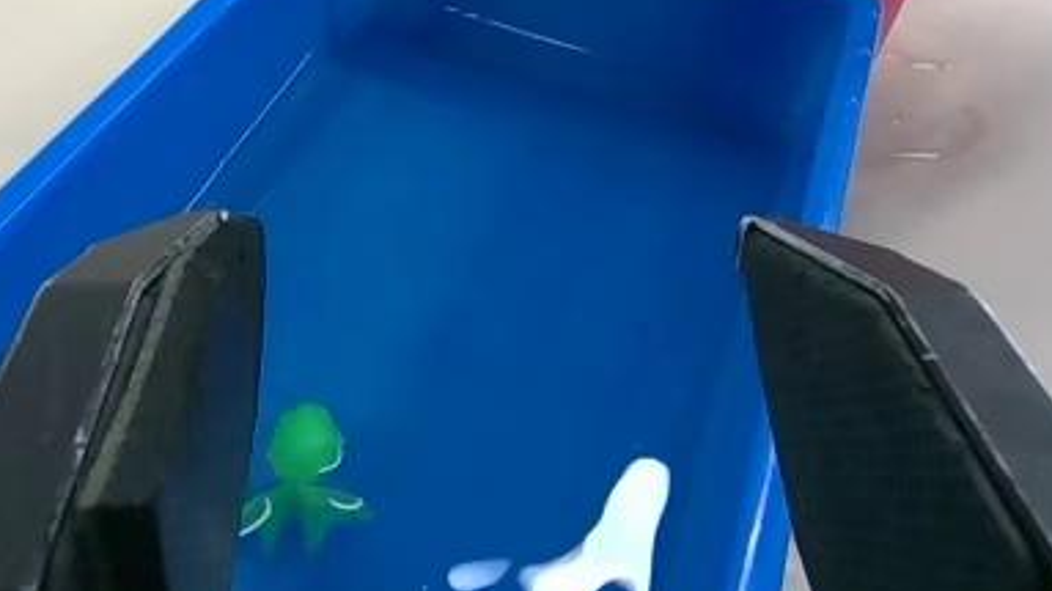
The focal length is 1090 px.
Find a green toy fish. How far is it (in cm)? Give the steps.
Pixel: (303, 452)
Edges: (273, 436), (314, 547)
Size in the image = √((314 - 273)² + (547 - 436)²) = 118 px
Physical size ≈ 2.7 cm
Distance = focal length × physical size / size in the image = 1090 × 2.7 / 118 = 24.9 cm
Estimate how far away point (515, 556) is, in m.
0.245
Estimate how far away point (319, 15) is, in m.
0.373
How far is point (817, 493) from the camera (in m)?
0.082
